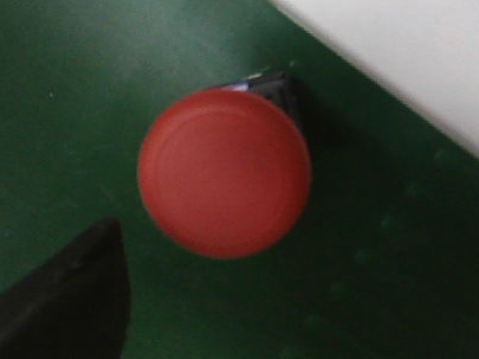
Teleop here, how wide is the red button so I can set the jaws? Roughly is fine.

Roughly 36 millimeters

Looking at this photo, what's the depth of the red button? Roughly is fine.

Roughly 118 millimeters

